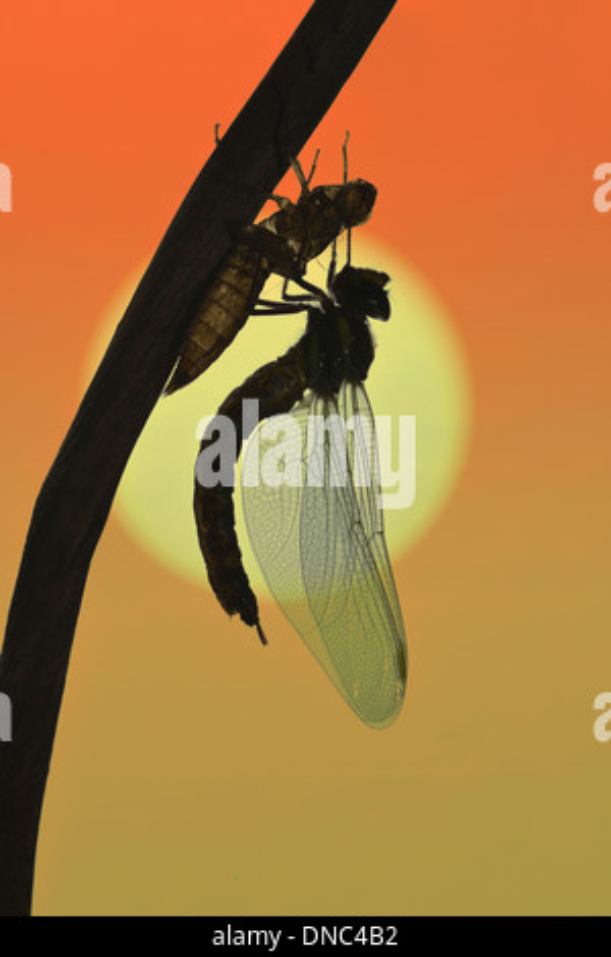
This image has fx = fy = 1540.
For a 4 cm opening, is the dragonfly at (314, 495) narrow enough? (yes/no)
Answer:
Yes
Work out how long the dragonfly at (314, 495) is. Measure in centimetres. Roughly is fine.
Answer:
6 cm
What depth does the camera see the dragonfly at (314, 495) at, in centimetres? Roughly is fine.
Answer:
19 cm
